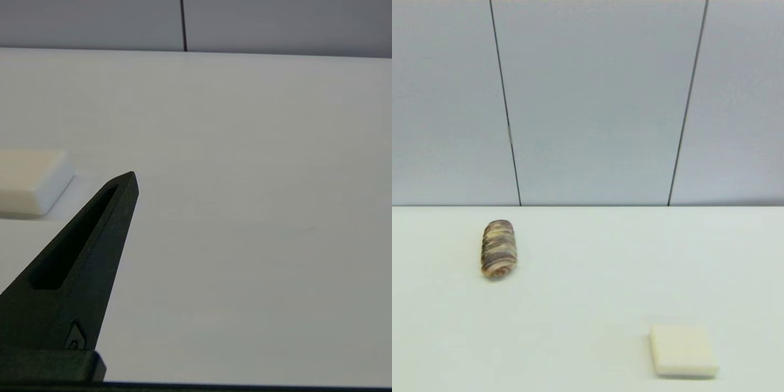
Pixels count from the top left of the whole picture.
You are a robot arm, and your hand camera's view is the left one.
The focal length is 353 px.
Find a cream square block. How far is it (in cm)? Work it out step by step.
Location: (5, 180)
Edge pixels: (4, 216), (6, 148)
Apparent size = √((6 - 4)² + (216 - 148)²) = 68 px
Physical size ≈ 6.6 cm
Distance from the camera = focal length × physical size / apparent size = 353 × 6.6 / 68 = 34.3 cm
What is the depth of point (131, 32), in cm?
58.6
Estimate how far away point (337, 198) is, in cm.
33.6
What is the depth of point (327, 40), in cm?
57.5
